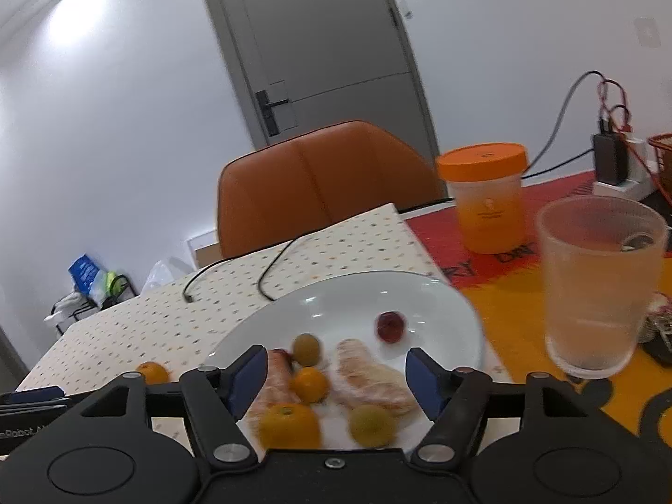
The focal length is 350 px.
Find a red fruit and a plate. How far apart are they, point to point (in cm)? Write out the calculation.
Red fruit: at (391, 327), depth ~ 25.3 cm
Plate: at (419, 298), depth ~ 26.9 cm
Offset across the image ~ 3.2 cm
Depth offset = 26.9 - 25.3 = 1.6 cm
Straight-line distance = sqrt(offset across the image**2 + depth offset**2) = sqrt(3.2**2 + 1.6**2) = 3.6 cm
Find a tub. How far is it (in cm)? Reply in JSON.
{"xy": [486, 197], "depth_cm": 32.4}
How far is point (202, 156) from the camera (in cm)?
160.8
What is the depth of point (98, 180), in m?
1.58
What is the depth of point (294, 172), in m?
0.71
